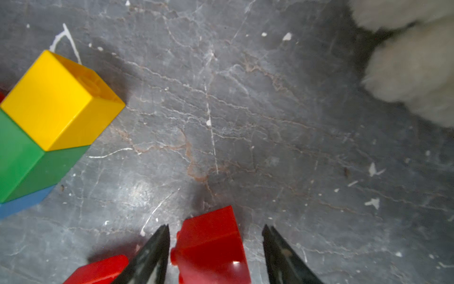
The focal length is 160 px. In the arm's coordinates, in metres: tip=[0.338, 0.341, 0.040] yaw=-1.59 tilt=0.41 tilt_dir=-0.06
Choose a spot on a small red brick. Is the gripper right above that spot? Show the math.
Small red brick: pixel (208, 243)
Where the gripper would land: (219, 233)
Gap right in the picture ≈ -0.007 m
Gap up in the picture ≈ -0.004 m
Picture right, in the arm's axes = (cos(yaw), sin(yaw)) = (cos(-1.59), sin(-1.59)) = (-0.019, -1.000)
Picture up, in the arm's axes = (-sin(yaw), cos(yaw)) = (1.000, -0.019)
Move = gap right × picture right + gap up × picture up = -0.007 × (-0.019, -1.000) + (-0.004) × (1.000, -0.019) = (-0.004, 0.007) m
Goal = tip + move = (0.338, 0.341) + (-0.004, 0.007) = (0.334, 0.348) m
Distance to move = √((-0.004)² + 0.007²) = 0.008 m
Lined up (within 0.02 m)? 0.008 < 0.02, so yes
